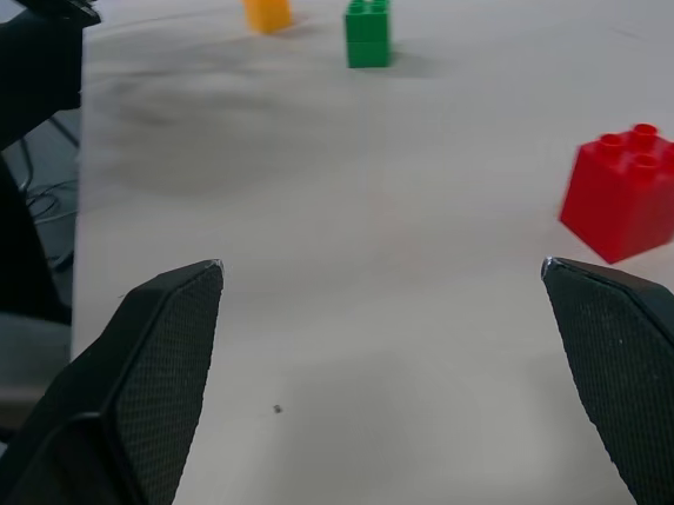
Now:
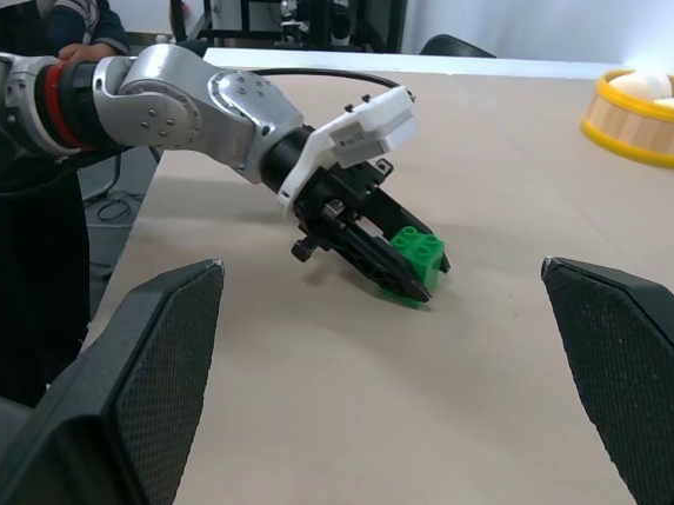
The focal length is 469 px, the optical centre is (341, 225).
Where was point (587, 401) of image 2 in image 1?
on the gripper
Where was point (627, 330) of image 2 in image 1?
on the gripper
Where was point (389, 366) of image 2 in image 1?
[364, 106]
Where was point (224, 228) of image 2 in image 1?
[170, 72]
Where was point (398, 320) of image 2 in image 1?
[359, 81]
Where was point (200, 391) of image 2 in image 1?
on the gripper
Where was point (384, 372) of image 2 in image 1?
[360, 110]
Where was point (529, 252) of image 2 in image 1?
[456, 19]
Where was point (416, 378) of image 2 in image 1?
[390, 105]
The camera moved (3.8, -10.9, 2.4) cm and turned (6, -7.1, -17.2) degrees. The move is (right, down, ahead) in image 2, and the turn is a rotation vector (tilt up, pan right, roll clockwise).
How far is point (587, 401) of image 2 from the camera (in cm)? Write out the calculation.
Same point in image 1: it moves with the camera, so can't triangulate
Depth ≈ 8.5 cm
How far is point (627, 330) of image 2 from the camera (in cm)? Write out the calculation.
Same point in image 1: it moves with the camera, so can't triangulate
Depth ≈ 7.4 cm
